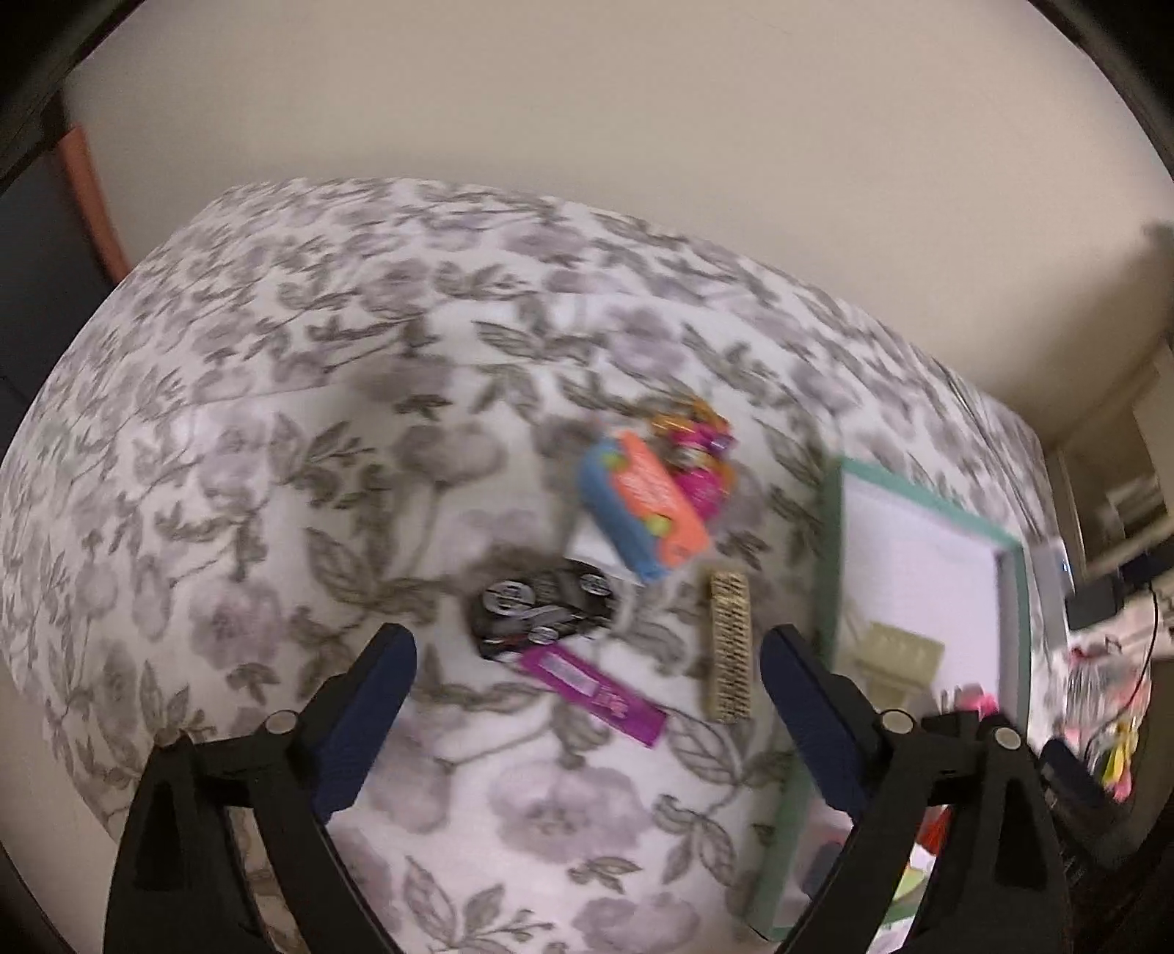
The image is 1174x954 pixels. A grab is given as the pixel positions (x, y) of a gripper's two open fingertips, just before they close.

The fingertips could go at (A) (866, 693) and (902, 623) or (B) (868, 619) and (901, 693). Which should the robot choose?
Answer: A

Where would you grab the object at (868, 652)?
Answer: [[867, 693], [902, 624]]

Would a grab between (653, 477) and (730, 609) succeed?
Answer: No

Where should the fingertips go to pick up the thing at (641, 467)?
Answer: [[562, 478], [697, 573]]

